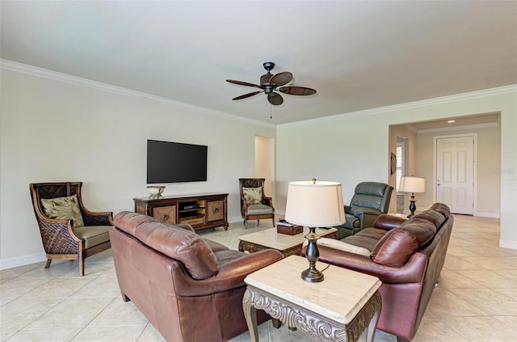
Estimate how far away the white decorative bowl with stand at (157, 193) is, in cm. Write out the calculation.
Edge pixels: (146, 187), (165, 187)
True size ≈ 31.8 cm
Apparent size = 165 − 146 = 19 px
Focal length ≈ 250 px
Depth = focal length × true size / apparent size = 250 × 31.8 / 19 = 418.4 cm
